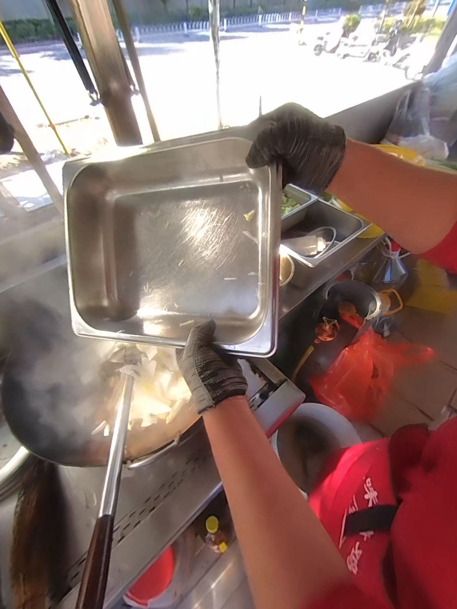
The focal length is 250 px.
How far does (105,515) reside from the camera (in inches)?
13.44

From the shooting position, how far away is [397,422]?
1.250 m

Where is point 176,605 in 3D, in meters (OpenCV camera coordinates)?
(-0.188, 1.093, 0.916)

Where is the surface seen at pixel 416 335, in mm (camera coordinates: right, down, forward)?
(1162, 193, 1557)

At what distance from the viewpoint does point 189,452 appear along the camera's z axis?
602 millimetres

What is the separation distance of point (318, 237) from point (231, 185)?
2.245ft

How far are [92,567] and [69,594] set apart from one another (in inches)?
12.37

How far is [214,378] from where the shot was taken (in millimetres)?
285

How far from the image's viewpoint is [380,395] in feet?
3.528

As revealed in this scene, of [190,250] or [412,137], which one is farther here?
[412,137]

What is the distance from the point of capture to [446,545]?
0.180 metres

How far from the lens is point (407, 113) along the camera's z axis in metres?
1.570

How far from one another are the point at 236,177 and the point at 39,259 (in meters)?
0.650

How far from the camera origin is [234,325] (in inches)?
13.67

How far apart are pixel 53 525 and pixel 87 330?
457mm

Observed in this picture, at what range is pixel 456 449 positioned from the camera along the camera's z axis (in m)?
0.238

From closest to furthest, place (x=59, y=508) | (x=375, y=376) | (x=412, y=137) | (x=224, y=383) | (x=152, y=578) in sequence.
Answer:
(x=224, y=383)
(x=59, y=508)
(x=152, y=578)
(x=375, y=376)
(x=412, y=137)

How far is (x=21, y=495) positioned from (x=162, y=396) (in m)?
0.351

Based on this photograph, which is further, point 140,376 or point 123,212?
point 140,376

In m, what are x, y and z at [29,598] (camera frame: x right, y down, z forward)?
(-0.330, 0.489, 0.419)

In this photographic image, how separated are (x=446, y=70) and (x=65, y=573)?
2.761 m

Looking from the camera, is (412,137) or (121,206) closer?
(121,206)

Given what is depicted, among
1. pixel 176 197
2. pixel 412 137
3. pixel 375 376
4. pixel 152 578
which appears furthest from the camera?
pixel 412 137
